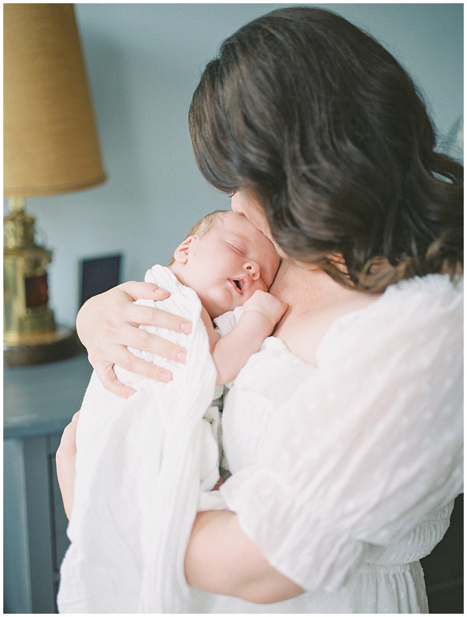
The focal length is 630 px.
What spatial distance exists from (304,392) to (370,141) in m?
0.30

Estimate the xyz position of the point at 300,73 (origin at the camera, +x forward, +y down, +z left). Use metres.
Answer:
(0.73, -0.27, -0.08)

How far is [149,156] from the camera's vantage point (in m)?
2.15

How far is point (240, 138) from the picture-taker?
0.75m

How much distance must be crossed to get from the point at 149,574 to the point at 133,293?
0.41 metres

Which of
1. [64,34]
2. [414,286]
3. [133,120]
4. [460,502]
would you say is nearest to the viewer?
[414,286]

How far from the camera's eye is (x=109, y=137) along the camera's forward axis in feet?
6.96

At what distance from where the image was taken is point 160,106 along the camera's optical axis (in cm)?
212

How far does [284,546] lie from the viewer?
26.7 inches

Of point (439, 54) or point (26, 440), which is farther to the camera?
point (439, 54)

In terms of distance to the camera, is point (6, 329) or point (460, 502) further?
point (6, 329)

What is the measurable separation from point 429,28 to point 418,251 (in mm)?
1839

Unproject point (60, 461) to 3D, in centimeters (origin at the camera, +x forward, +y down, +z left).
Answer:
(98, 24, 27)

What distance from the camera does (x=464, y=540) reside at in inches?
49.2

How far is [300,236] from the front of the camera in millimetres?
774

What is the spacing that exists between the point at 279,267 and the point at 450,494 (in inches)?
17.6

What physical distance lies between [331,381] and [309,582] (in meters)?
0.22

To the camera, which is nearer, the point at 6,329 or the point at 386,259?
the point at 386,259

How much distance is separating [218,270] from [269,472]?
364 millimetres

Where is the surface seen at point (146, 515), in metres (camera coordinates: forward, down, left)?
(0.80, 0.26, 0.11)

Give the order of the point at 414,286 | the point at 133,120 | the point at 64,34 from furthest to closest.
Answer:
the point at 133,120
the point at 64,34
the point at 414,286

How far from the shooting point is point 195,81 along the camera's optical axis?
209cm

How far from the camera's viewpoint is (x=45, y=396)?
5.64 ft
